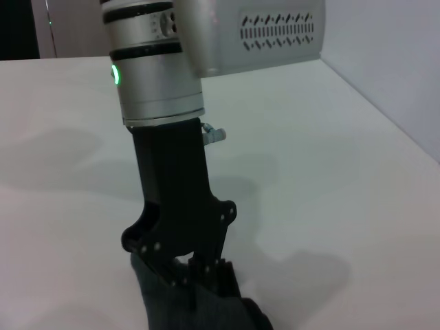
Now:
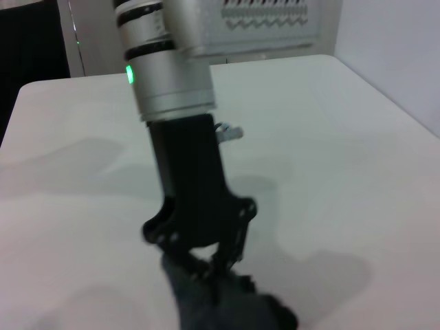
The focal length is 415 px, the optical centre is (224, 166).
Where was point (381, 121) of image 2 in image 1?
[363, 124]
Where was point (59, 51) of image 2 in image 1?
[30, 30]
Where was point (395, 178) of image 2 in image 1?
[375, 183]
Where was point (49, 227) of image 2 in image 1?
[9, 221]
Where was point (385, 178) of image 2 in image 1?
[365, 183]
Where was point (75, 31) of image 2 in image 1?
[47, 10]
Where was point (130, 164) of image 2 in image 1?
[102, 155]
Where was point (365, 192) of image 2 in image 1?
[345, 197]
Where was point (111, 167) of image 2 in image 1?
[81, 157]
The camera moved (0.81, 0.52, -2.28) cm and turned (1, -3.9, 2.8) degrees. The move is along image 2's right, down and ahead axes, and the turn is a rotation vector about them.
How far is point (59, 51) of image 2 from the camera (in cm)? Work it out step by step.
In image 1: (30, 30)
Lens distortion: small
Without the rotation = (30, 30) rotated by (-1, 3.9, -2.8) degrees = (58, 50)
Shift in x = 58 − 59 = -1 px, too small to triangulate
Depth by eye ≈ 135.9 cm
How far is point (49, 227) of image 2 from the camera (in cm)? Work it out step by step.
In image 1: (9, 221)
Lens distortion: small
Without the rotation = (9, 221) rotated by (-1, 3.9, -2.8) degrees = (46, 236)
Shift in y = 236 − 227 = 9 px, too small to triangulate
Depth by eye ≈ 45.0 cm
